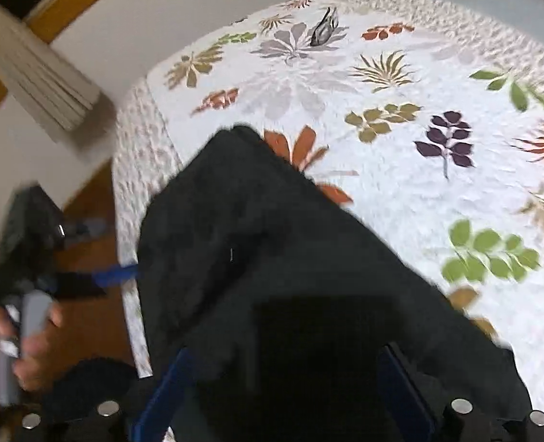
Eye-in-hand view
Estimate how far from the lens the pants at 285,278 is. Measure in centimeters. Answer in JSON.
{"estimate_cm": 19.6}
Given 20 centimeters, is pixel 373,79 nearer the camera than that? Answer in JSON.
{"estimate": false}
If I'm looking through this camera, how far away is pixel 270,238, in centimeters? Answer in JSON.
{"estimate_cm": 21.4}
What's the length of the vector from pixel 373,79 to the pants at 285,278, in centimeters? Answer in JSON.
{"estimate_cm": 30.4}
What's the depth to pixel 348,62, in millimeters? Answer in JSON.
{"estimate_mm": 382}
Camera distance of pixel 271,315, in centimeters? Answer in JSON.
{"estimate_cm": 18.8}
